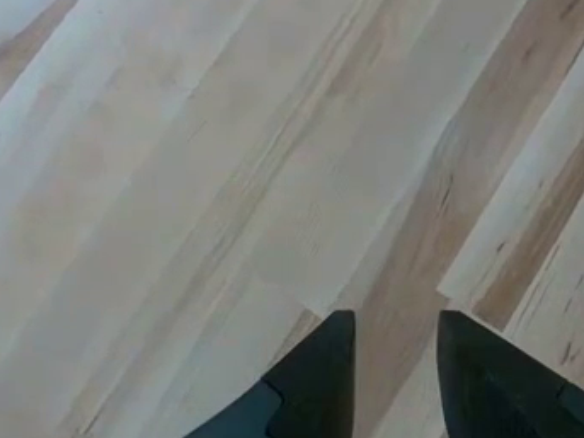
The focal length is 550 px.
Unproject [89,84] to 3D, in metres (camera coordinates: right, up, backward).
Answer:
(-0.115, 0.077, -0.334)

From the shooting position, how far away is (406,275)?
11.92 inches

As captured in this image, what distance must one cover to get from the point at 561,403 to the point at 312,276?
0.242m

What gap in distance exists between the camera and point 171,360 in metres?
0.304

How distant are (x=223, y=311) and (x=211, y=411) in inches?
2.12

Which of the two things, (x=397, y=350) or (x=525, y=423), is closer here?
(x=525, y=423)

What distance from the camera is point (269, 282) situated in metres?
0.308

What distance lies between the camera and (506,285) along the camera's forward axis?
298mm

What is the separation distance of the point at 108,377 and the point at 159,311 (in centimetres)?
4.4

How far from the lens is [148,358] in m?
0.305

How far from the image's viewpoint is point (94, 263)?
12.45 inches

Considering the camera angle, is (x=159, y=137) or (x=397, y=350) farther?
(x=159, y=137)

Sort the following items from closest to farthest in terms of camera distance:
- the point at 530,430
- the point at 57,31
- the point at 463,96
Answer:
the point at 530,430
the point at 463,96
the point at 57,31

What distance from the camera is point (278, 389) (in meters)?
0.071

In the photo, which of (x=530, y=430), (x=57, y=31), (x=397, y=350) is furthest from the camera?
(x=57, y=31)

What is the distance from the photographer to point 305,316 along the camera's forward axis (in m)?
0.303

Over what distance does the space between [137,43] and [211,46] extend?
44 mm

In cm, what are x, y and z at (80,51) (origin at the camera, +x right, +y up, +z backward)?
(-12.1, 9.6, -33.8)

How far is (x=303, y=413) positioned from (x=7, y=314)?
0.296 meters

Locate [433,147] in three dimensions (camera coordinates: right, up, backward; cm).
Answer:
(8.2, 4.1, -31.4)

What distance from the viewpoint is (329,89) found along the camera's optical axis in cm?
32.4

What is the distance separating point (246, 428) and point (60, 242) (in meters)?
0.286

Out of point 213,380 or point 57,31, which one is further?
point 57,31
